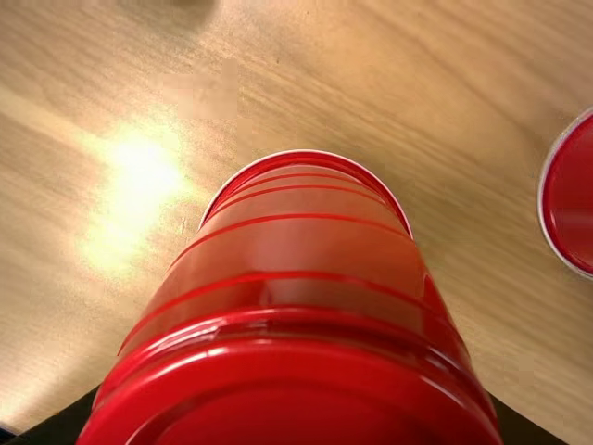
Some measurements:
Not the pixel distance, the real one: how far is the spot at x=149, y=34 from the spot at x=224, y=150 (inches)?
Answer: Just about 2.7 inches.
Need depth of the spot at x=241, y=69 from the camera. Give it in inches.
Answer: Close to 7.1 inches.
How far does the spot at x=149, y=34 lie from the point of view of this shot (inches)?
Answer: Close to 7.1 inches.
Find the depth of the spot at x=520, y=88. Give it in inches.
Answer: It's 7.0 inches away.
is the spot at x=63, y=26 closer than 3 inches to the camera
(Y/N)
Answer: N
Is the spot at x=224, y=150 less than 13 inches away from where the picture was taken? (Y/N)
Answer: Y
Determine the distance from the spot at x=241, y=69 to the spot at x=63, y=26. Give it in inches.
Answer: 3.7 inches or so.
